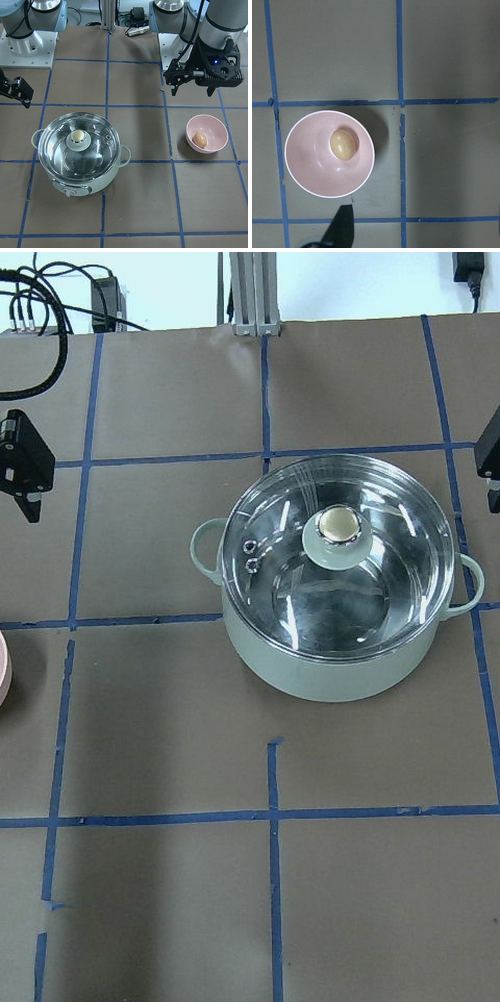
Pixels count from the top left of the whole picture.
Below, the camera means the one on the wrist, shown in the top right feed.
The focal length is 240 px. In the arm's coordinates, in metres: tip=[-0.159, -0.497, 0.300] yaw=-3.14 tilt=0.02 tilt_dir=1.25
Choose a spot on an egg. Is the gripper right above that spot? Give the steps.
Egg: pixel (343, 145)
Going straight down, the gripper lands at: (413, 135)
Offset right in the picture ~ -0.125 m
Offset up in the picture ~ -0.011 m
Picture right, in the arm's axes = (cos(yaw), sin(yaw)) = (cos(-3.14), sin(-3.14)) = (-1.000, -0.002)
Picture up, in the arm's axes = (-sin(yaw), cos(yaw)) = (0.002, -1.000)
Move = offset right * picture right + offset up * picture up = -0.125 * (-1.000, -0.002) + (-0.011) * (0.002, -1.000) = (0.125, 0.011) m
New position = tip + move = (-0.159, -0.497) + (0.125, 0.011) = (-0.034, -0.486) m
Distance to move = sqrt(0.125**2 + 0.011**2) = 0.125 m
Lined up (within 0.02 m)? 0.125 >= 0.02, so no
